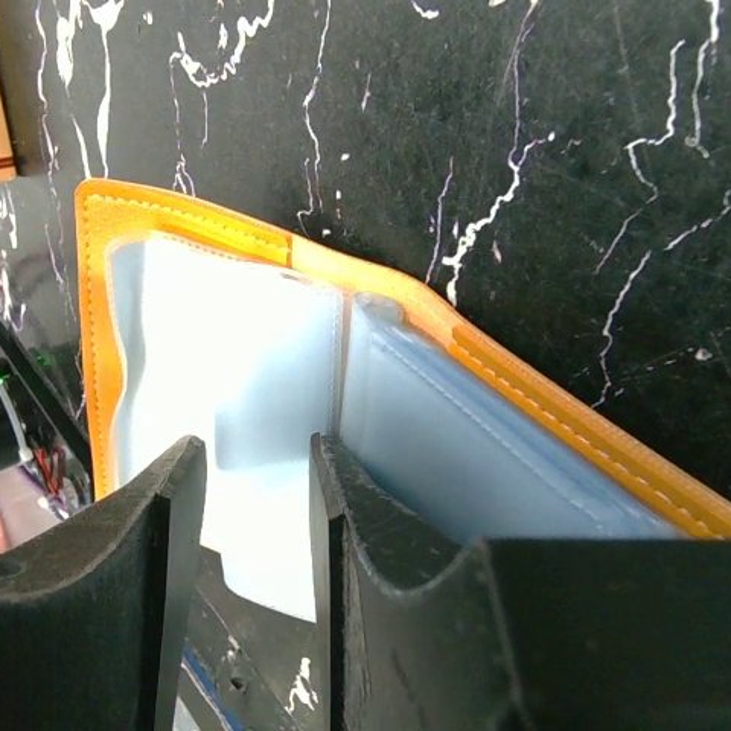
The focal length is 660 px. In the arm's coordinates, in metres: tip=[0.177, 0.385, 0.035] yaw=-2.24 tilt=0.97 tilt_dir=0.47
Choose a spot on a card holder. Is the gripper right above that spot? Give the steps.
Card holder: at (265, 343)
Going straight down, the gripper lands at: (274, 440)
Gap right in the image ≈ -0.003 m
Gap up in the image ≈ 0.025 m
Image right, in the arm's axes = (cos(yaw), sin(yaw)) = (cos(-2.24), sin(-2.24)) = (-0.620, -0.784)
Image up, in the arm's axes = (-sin(yaw), cos(yaw)) = (0.784, -0.620)
Move = gap right × image right + gap up × image up = -0.003 × (-0.620, -0.784) + 0.025 × (0.784, -0.620) = (0.021, -0.013) m
Target = tip + move = (0.177, 0.385) + (0.021, -0.013) = (0.198, 0.372) m
Length of the move = √(0.021² + (-0.013)²) = 0.025 m
Lined up (within 0.02 m)? 0.025 ≥ 0.02, so no
